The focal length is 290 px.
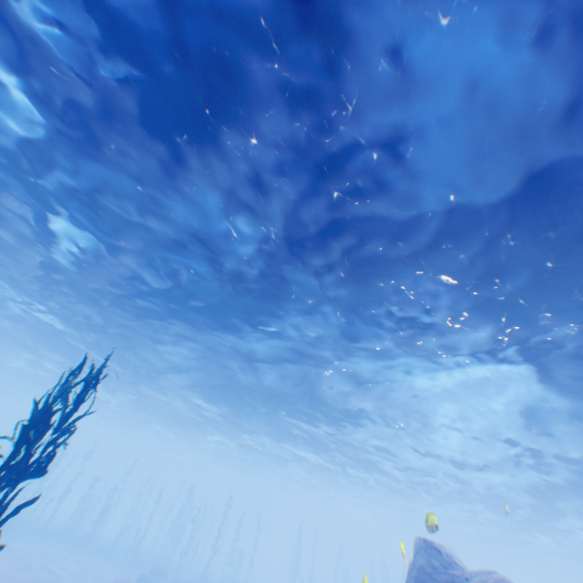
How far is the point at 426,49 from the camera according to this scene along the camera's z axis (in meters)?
5.09

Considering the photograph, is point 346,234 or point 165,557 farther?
point 165,557

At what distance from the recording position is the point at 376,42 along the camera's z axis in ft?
17.0

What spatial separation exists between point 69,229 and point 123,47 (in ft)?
26.1

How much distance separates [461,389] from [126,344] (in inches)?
782

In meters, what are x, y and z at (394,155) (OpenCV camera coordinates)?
(2.30, -3.03, 6.50)

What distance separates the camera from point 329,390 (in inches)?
656

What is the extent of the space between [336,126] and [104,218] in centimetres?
892

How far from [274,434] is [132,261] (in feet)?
69.7

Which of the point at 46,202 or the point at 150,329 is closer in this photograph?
the point at 46,202

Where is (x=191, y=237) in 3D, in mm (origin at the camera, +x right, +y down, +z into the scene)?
(-3478, -1890, 10164)

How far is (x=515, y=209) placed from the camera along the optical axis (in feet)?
21.9

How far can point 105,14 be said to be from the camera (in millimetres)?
5922

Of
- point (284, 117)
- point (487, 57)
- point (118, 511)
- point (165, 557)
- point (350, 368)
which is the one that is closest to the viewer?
point (487, 57)

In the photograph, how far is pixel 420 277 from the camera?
8.88 m

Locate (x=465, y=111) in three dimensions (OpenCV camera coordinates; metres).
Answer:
(3.35, -3.45, 5.59)

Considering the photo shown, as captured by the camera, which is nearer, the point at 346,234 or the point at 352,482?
the point at 346,234

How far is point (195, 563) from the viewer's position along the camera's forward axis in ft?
129

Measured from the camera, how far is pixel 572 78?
4895 millimetres

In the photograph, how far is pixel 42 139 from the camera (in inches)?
342

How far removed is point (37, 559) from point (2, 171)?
1111 inches

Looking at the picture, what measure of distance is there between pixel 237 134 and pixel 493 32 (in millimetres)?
5160

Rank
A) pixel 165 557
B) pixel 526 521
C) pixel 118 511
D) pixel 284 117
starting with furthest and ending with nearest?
pixel 118 511 > pixel 165 557 > pixel 526 521 > pixel 284 117
